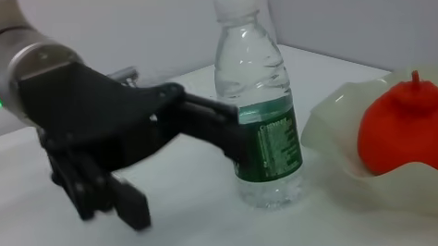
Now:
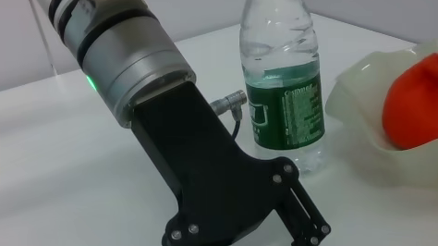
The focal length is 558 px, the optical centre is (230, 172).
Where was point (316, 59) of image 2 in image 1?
[288, 94]
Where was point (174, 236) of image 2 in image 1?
moved
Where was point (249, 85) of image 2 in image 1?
hidden
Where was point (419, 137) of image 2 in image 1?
[392, 163]
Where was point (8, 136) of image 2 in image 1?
out of view
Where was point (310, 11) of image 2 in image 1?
[290, 45]
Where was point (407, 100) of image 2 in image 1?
[379, 128]
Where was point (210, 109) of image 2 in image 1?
moved
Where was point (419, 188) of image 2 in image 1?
[395, 212]
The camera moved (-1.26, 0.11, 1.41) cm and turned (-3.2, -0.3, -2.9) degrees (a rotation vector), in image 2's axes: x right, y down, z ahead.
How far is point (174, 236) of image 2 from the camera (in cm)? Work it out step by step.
Match in image 1: it moved, so can't triangulate
Depth ≈ 28.5 cm
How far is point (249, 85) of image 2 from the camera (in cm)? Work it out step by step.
Match in image 1: hidden, so can't triangulate
Depth ≈ 43.3 cm
